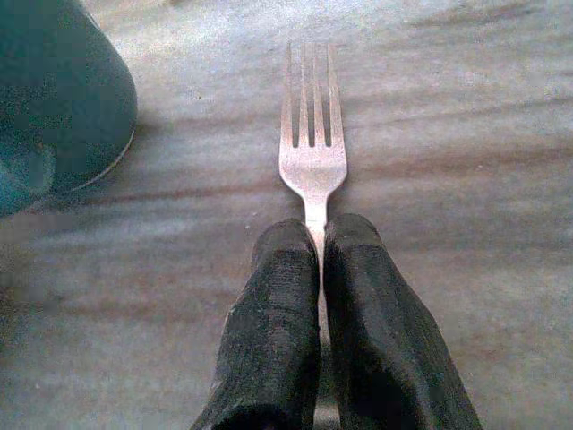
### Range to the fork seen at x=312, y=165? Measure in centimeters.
12.1 cm

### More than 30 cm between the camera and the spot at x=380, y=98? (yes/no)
no

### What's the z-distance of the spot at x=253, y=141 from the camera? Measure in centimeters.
13.5 cm

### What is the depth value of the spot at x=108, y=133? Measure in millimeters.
129 mm

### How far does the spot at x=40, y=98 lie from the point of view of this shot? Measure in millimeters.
103 mm

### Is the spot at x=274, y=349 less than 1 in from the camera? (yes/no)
no

